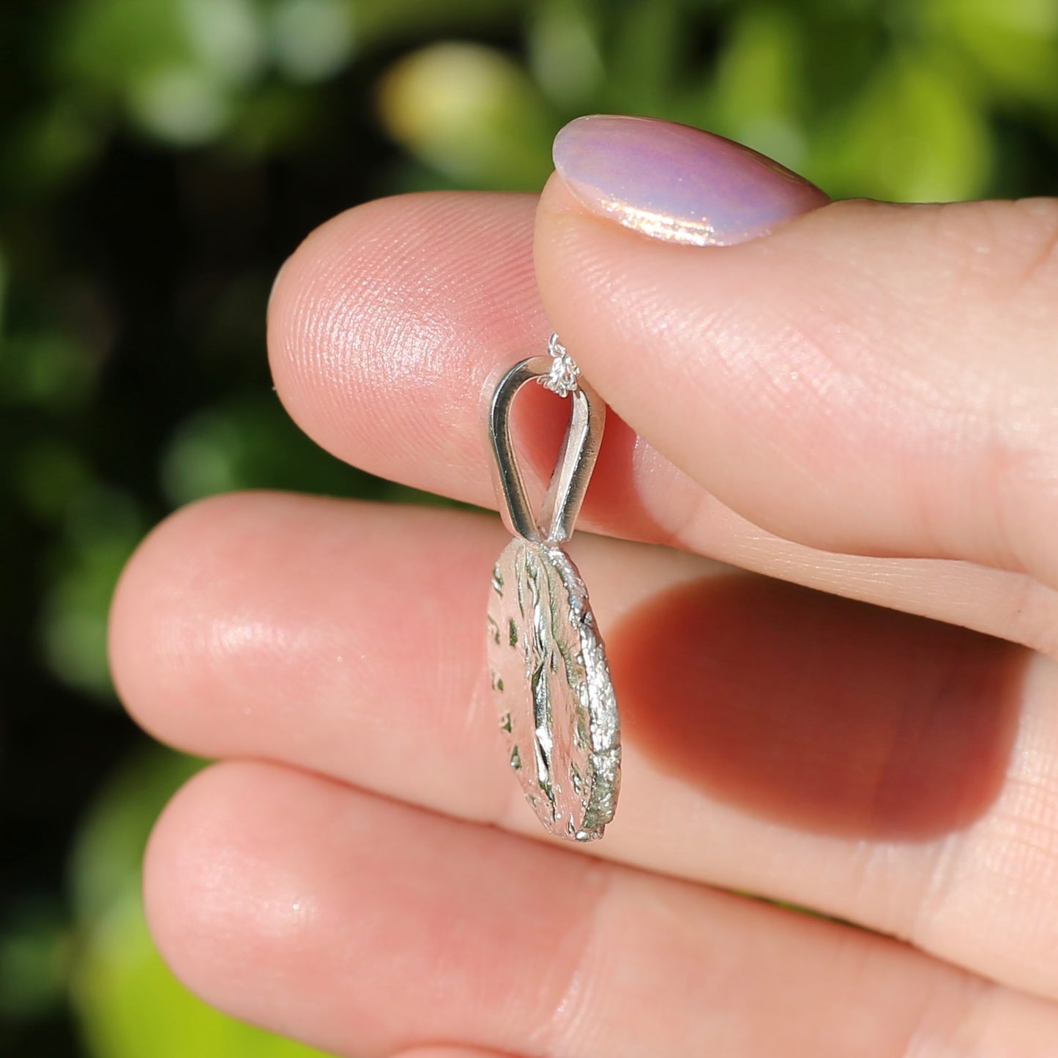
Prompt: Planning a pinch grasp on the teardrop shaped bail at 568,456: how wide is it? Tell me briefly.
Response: 0.6 cm

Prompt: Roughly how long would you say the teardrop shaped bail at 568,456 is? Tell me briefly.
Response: Somewhere around 1.1 cm.

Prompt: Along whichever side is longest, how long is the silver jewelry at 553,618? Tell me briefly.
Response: Probably 2.7 cm.

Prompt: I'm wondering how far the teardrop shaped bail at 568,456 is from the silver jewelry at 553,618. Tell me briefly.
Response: About 0.9 cm.

